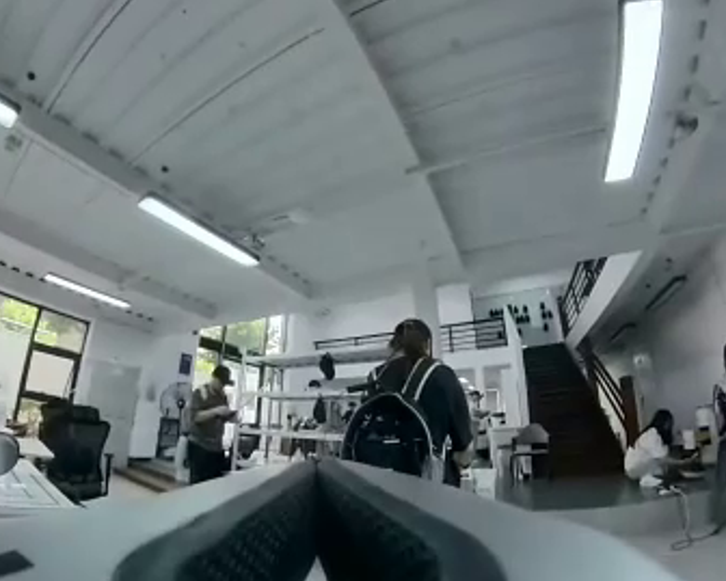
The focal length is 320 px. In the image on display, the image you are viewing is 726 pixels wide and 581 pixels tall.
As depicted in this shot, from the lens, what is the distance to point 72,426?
2075 millimetres

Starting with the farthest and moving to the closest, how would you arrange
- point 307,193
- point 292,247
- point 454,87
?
point 292,247, point 307,193, point 454,87

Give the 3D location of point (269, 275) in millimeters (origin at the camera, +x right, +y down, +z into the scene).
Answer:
(-1093, -182, 3707)

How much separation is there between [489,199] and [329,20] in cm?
203.9

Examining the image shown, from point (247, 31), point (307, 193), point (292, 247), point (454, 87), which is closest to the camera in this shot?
point (247, 31)

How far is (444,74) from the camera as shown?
1768 millimetres

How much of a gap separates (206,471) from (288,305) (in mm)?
2439

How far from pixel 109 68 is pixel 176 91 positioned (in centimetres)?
46.2

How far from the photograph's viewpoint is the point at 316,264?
3.837 meters

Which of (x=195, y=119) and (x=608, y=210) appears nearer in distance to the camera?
(x=195, y=119)

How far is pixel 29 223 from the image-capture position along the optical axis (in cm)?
263.6

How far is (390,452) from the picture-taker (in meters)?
1.006

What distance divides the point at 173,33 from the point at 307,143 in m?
1.125

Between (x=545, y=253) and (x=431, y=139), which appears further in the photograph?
(x=545, y=253)

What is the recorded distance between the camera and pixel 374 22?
1471 millimetres

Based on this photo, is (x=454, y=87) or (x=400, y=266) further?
(x=400, y=266)

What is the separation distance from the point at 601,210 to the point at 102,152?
14.601 feet

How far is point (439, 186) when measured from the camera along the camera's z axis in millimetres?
2675

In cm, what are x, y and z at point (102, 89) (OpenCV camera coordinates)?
(-165.5, -136.0, 155.8)

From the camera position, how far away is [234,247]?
8.781ft

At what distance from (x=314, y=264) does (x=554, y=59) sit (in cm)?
300.7

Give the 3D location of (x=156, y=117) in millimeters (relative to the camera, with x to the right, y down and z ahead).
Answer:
(-1388, -1224, 1849)

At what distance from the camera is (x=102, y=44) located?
4.242ft
